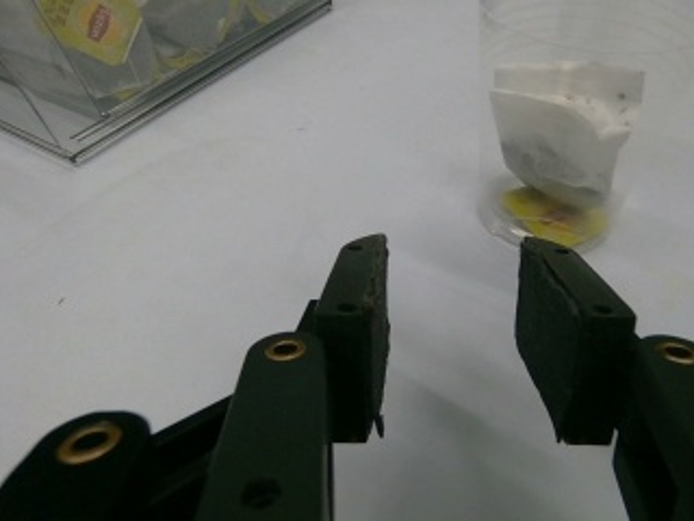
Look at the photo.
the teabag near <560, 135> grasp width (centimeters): 3.8
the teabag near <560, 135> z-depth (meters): 0.131
